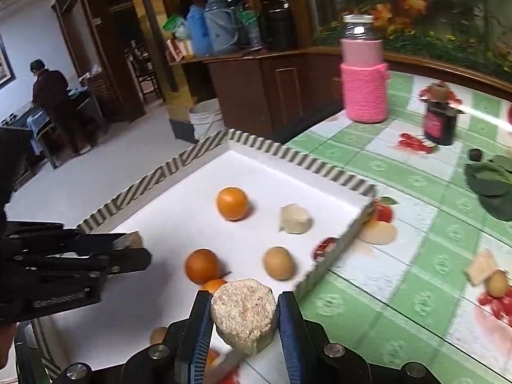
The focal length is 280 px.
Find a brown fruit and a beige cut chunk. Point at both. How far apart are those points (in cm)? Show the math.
Brown fruit: pixel (202, 266), depth ~ 22.3 cm
Beige cut chunk: pixel (244, 315), depth ~ 10.8 cm
Difference in the image plane ~ 3.4 cm
Depth difference = 22.3 - 10.8 = 11.5 cm
Distance = sqrt(difference in the image plane**2 + depth difference**2) = sqrt(3.4**2 + 11.5**2) = 12.0 cm
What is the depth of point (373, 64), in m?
0.339
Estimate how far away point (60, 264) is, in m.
0.144
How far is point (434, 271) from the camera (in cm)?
20.2
